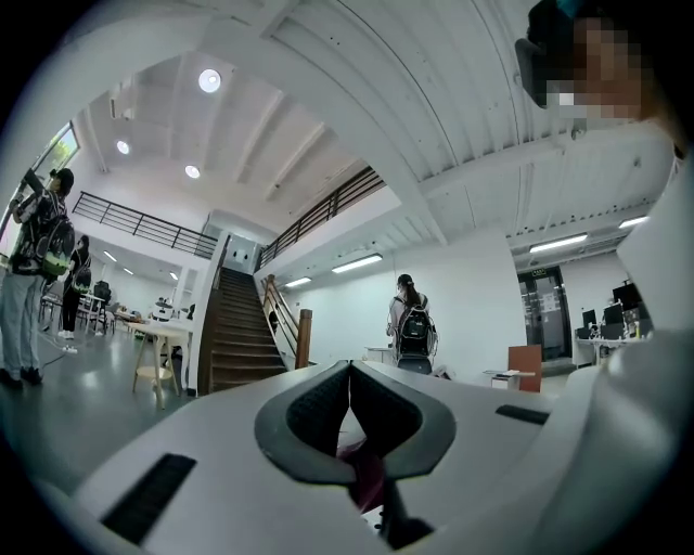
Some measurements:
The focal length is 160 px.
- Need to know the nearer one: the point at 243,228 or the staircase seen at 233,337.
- the staircase seen at 233,337
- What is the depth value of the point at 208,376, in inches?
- about 55.8in
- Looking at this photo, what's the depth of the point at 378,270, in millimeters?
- about 3372mm
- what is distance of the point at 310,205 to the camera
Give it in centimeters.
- about 620.1cm
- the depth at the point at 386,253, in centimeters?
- about 334.1cm
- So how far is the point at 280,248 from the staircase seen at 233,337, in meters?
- about 2.885m
